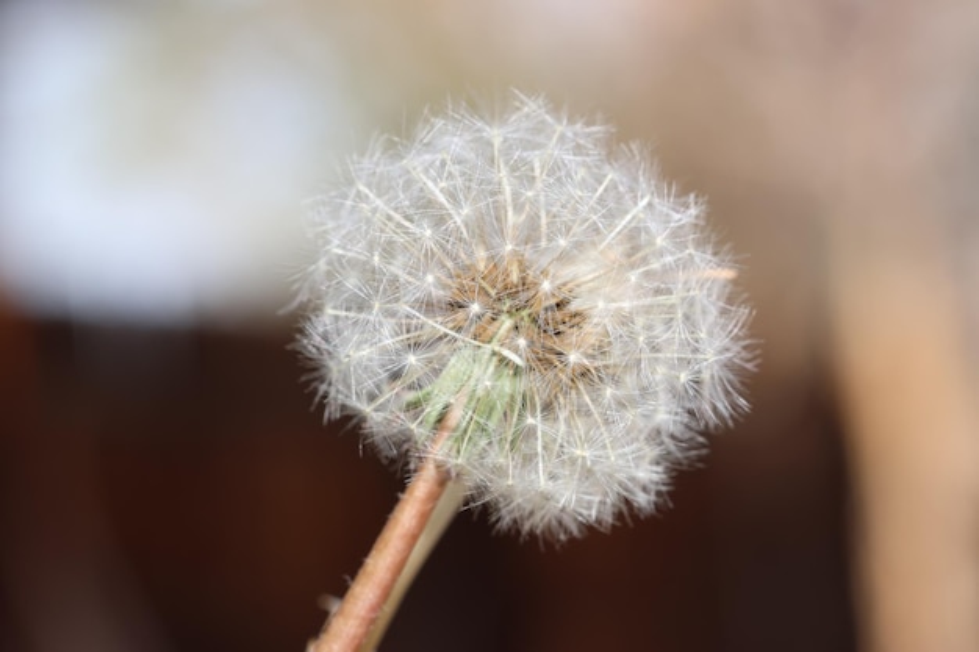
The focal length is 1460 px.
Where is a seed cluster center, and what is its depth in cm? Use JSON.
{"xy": [524, 318], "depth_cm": 13.0}
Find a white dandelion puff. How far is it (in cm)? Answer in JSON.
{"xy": [524, 315], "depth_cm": 13.0}
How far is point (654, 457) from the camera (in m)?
0.138
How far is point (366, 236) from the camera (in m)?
0.138
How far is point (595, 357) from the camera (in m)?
0.131
